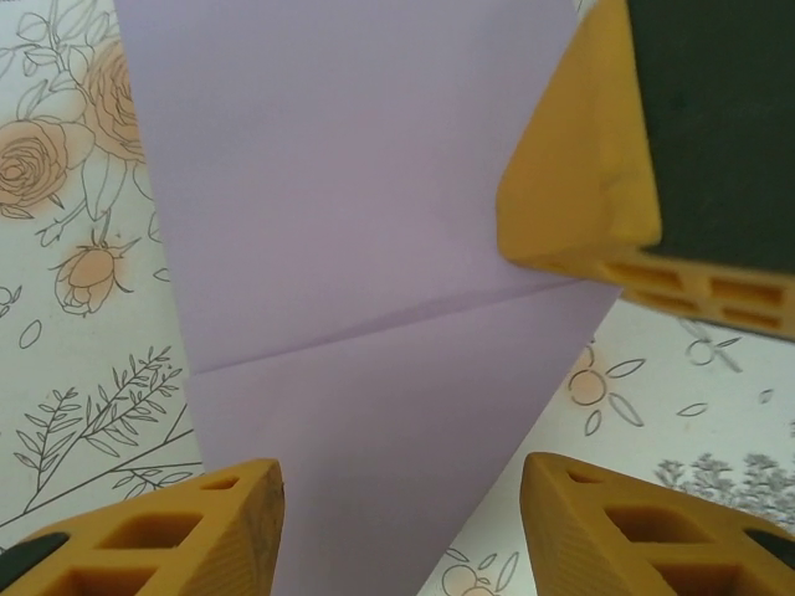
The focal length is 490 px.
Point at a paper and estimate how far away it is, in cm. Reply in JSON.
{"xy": [393, 427], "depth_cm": 12.3}
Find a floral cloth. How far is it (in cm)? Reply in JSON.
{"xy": [672, 402], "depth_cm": 12.6}
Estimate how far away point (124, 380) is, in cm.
13.0
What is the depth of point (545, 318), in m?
0.12
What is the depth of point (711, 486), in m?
0.12
